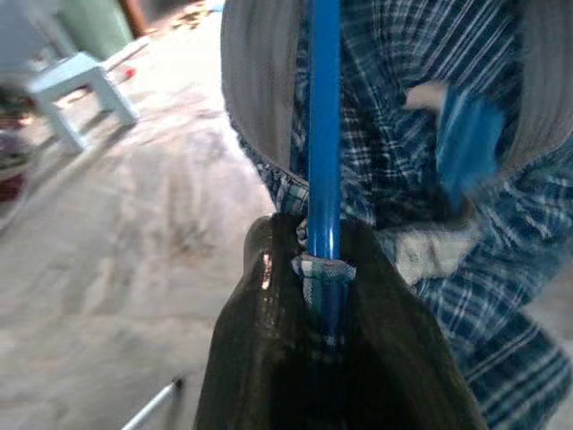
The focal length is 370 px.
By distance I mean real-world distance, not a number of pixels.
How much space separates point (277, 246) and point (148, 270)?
1023 mm

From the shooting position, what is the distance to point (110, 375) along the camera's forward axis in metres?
0.83

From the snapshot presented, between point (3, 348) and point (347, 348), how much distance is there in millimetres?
1166

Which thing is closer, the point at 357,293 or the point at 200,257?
the point at 357,293

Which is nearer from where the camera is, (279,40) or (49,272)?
(279,40)

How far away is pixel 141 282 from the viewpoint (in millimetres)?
982

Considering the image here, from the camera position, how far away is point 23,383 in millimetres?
850

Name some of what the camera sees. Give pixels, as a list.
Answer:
- blue hanger [324,133]

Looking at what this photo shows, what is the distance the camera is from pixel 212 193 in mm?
1175

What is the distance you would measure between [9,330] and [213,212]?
2.014ft

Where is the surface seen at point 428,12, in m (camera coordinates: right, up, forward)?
(0.066, 0.095, 0.166)

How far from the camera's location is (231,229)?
41.59 inches

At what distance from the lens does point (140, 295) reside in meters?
0.95

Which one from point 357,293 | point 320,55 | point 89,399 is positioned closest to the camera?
point 357,293

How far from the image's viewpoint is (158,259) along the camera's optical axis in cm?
102.5

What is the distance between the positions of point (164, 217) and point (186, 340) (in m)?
0.43

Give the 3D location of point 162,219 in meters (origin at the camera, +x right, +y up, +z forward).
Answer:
(-0.394, -0.009, 1.134)

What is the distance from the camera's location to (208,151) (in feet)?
4.38
